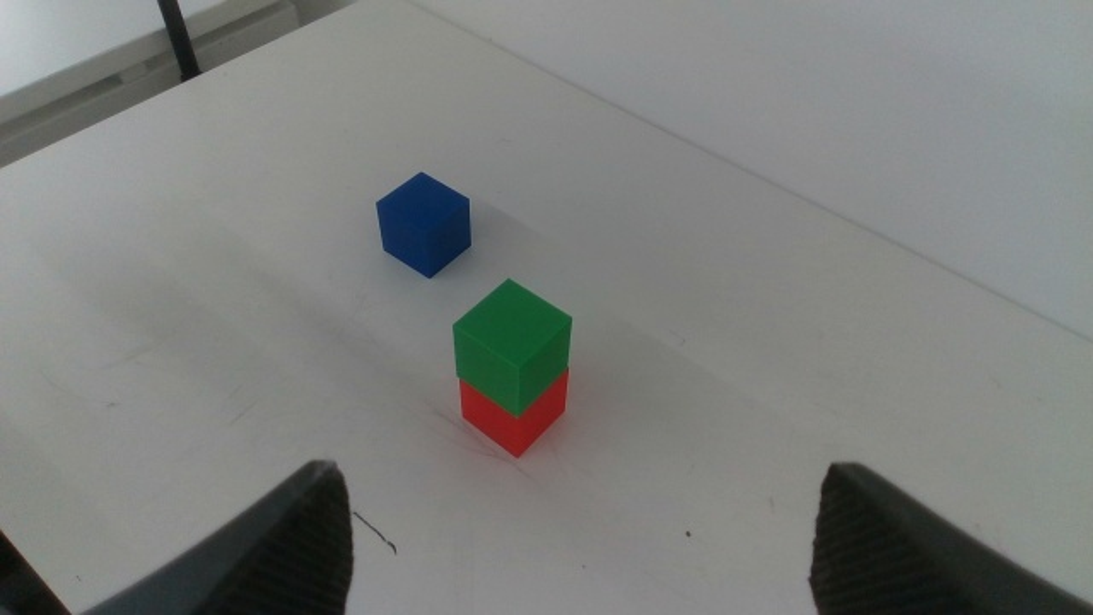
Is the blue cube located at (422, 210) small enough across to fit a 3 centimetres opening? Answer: no
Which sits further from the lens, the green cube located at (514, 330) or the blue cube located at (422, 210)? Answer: blue cube
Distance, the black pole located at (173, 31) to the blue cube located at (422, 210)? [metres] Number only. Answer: 0.406
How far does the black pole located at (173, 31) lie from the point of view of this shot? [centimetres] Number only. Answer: 78.5
